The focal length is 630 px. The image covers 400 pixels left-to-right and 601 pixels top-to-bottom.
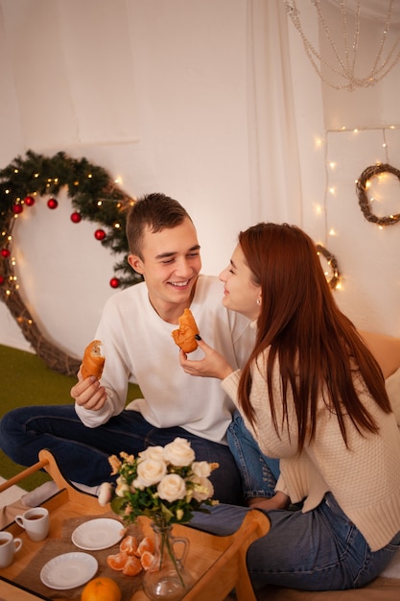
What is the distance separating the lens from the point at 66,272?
5.09m

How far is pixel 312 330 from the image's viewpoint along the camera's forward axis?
195cm

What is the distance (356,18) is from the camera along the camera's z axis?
3074 mm

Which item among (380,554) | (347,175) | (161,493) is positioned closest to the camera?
(161,493)

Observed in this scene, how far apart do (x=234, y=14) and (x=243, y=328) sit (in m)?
1.94

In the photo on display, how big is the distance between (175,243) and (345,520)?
120 cm

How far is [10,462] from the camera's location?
12.1 ft

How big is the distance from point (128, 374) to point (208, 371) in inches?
24.4

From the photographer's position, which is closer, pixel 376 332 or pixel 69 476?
pixel 69 476

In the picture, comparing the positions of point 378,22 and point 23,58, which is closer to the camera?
point 378,22

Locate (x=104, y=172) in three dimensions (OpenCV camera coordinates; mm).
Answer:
(-679, -906, 4480)

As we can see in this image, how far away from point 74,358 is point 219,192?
2027 mm

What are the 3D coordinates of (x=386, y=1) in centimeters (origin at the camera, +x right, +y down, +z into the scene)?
(76, -123, 260)

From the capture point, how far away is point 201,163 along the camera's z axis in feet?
13.1

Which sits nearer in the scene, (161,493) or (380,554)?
(161,493)

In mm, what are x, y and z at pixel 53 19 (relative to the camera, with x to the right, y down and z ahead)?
(-1067, -2039, 4602)

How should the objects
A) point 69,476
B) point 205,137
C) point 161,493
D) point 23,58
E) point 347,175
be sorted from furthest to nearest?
point 23,58
point 205,137
point 347,175
point 69,476
point 161,493

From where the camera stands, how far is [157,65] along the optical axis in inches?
160

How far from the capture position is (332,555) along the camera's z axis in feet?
6.34

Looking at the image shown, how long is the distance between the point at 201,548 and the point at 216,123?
105 inches

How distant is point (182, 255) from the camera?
2521mm

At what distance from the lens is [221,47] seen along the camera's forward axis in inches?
146

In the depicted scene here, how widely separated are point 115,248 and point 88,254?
0.51m
